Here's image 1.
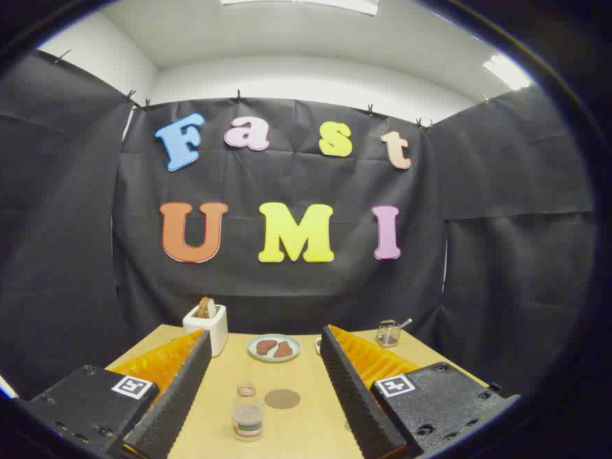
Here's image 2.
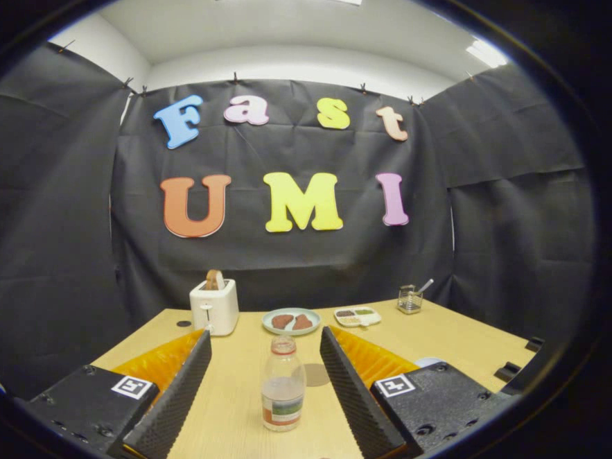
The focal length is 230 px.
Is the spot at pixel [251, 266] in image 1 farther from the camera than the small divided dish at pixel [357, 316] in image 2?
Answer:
yes
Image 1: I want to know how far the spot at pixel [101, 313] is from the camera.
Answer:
634 mm
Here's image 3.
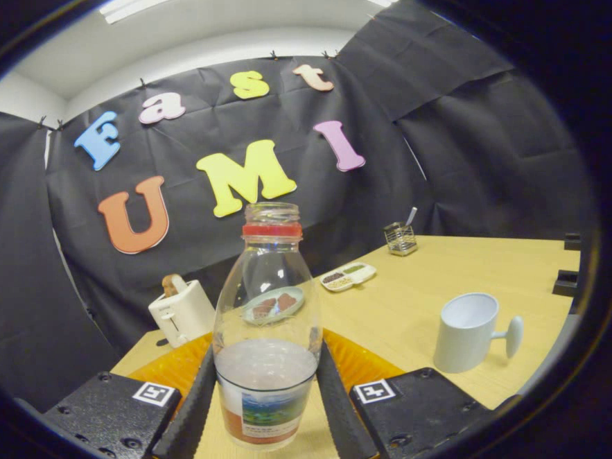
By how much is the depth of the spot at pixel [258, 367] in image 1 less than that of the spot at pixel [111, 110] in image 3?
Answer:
95 mm
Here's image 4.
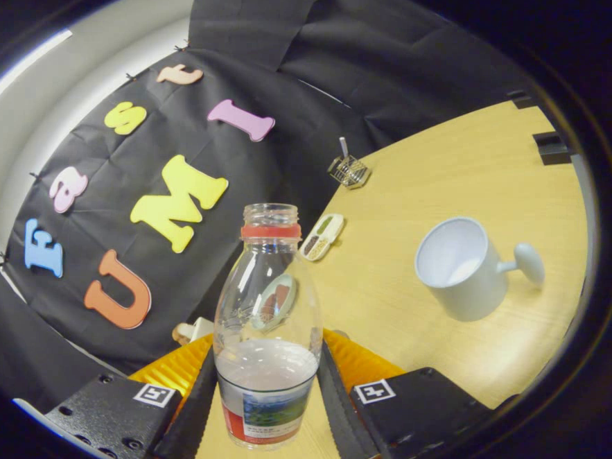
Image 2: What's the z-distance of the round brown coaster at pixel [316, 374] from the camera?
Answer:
385 mm
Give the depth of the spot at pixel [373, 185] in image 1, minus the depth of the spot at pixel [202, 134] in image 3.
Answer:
313 mm
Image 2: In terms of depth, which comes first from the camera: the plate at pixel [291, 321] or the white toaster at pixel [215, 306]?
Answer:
the white toaster
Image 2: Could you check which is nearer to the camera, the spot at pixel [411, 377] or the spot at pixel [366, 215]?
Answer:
the spot at pixel [411, 377]
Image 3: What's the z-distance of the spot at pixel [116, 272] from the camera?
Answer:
640 mm
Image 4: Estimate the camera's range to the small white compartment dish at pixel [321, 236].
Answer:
639 mm
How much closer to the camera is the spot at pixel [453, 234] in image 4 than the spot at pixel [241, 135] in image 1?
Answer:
859 mm
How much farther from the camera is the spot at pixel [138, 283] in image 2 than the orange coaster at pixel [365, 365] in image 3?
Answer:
690 mm
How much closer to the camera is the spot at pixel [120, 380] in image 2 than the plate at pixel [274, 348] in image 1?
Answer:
667 mm
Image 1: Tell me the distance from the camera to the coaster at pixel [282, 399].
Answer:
417 mm
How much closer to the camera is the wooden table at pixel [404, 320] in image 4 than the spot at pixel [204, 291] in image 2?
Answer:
354 mm
